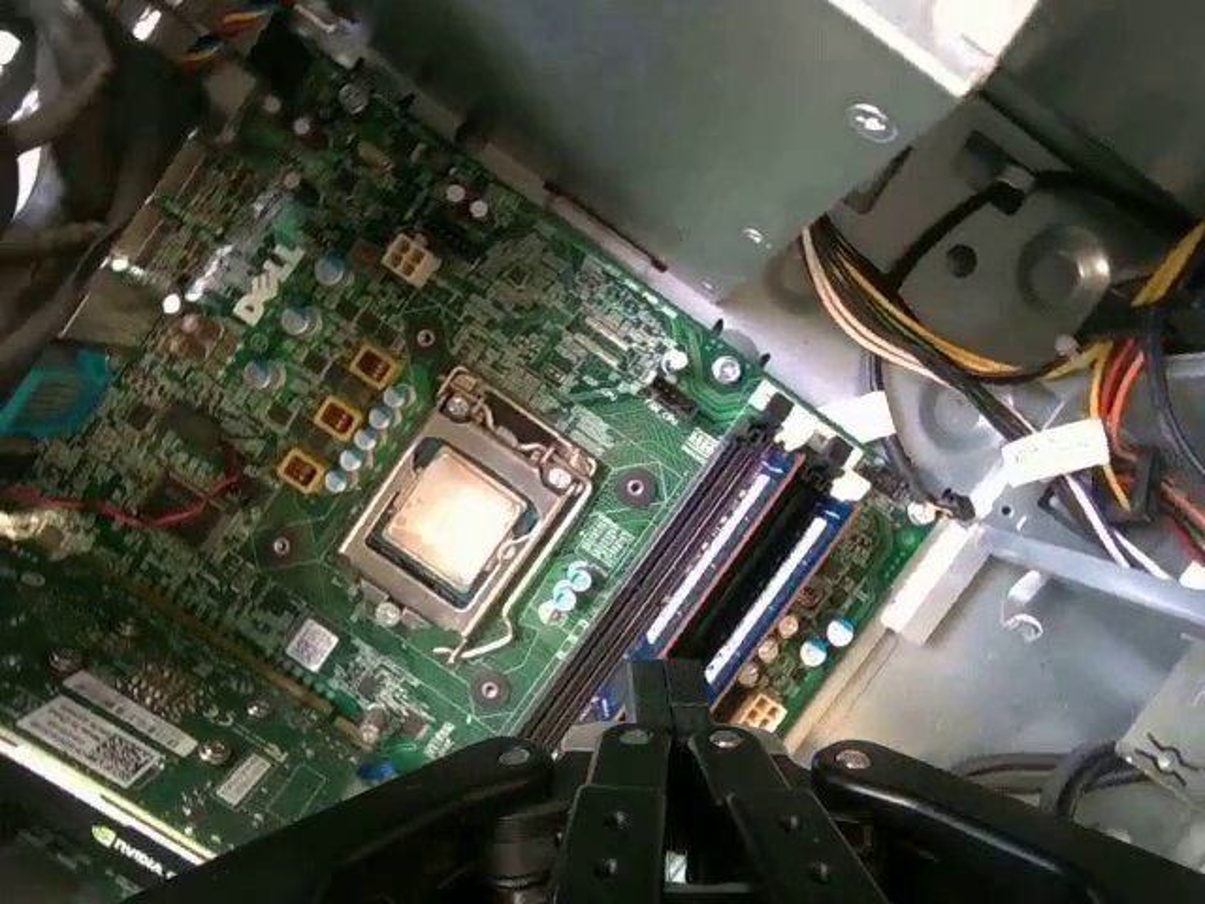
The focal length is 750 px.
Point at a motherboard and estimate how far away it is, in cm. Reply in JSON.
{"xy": [407, 469], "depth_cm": 21.5}
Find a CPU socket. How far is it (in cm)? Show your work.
Pixel: (486, 488)
Opposite edges: (404, 606), (533, 415)
Apparent span = √((533 - 404)² + (606 - 415)²) = 230 px
Actual span ≈ 6.7 cm
Distance = focal length × actual span / apparent span = 750 × 6.7 / 230 = 21.8 cm
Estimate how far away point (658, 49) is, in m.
0.106
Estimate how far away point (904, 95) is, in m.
0.080
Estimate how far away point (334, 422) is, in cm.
21.2
